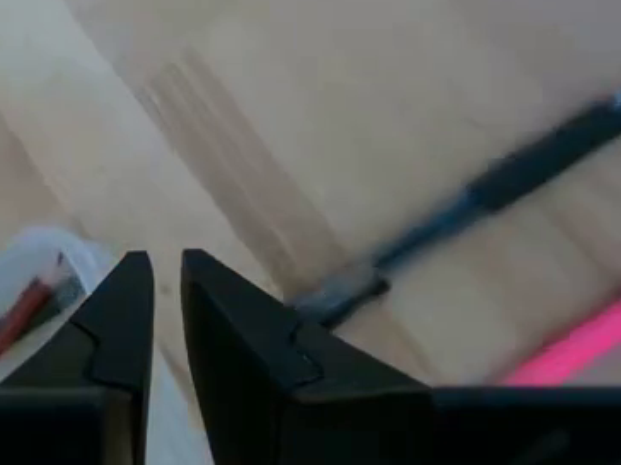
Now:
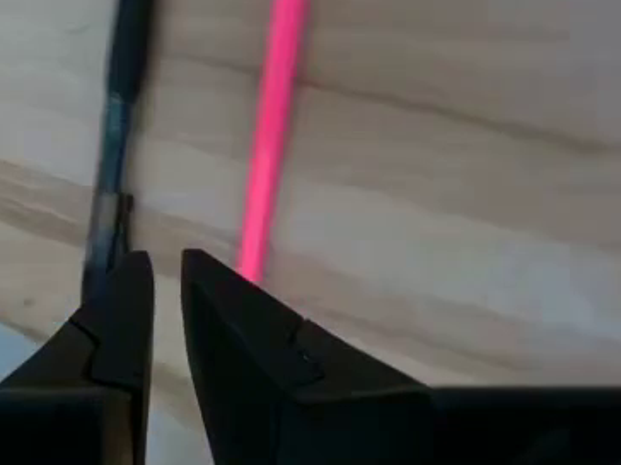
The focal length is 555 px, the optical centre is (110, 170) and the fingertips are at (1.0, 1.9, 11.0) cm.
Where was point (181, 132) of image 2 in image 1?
[475, 269]
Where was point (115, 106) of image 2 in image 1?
[462, 208]
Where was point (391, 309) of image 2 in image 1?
out of view
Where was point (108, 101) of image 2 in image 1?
[460, 198]
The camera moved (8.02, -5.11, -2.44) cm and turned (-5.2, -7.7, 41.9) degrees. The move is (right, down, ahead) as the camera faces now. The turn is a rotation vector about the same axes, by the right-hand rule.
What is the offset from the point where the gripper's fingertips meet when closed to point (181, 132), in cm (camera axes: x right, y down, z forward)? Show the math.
Same point in image 1: (475, 269)
Lens distortion: small
Without the rotation = (475, 269) rotated by (5.2, 7.7, -41.9) degrees = (542, -98)
Parallax in x = 542 − 181 = 361 px
Pixels from centre = 542 − 110 = 432 px
Depth = (focal length × move right − pixels from centre × move ahead) ÷ parallax = (555 × 8.02 − 432 × (-2.44)) ÷ 361 = (4451.1 − (-1054.08)) ÷ 361 = 5505.18 ÷ 361 = 15.2 cm
Right of the camera = (x − centre x) × depth ÷ focal length = (181 − 110) × 15.2 ÷ 555 = 1.9 cm
Down from the camera = (y − centre y) × depth ÷ focal length = (132 − 170) × 15.2 ÷ 555 = -1.0 cm
From the fingertips = (right, down, depth) − fingertips = (1.9, -1.0, 15.2) − (1.0, 1.9, 11.0) = (0.9, -2.9, 4.2) cm
If I closed now, would that point be between the fingertips? no
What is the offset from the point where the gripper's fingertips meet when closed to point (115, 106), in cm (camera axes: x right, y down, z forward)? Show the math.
Same point in image 1: (462, 208)
Lens distortion: small
Without the rotation = (462, 208) rotated by (5.2, 7.7, -41.9) degrees = (485, -139)
Parallax in x = 485 − 115 = 370 px
Pixels from centre = 485 − 110 = 375 px
Depth = (focal length × move right − pixels from centre × move ahead) ÷ parallax = (555 × 8.02 − 375 × (-2.44)) ÷ 370 = (4451.1 − (-915)) ÷ 370 = 5366.1 ÷ 370 = 14.5 cm
Right of the camera = (x − centre x) × depth ÷ focal length = (115 − 110) × 14.5 ÷ 555 = 0.1 cm
Down from the camera = (y − centre y) × depth ÷ focal length = (106 − 170) × 14.5 ÷ 555 = -1.7 cm
From the fingertips = (right, down, depth) − fingertips = (0.1, -1.7, 14.5) − (1.0, 1.9, 11.0) = (-0.9, -3.6, 3.5) cm
If I closed now, would that point be between the fingertips? no
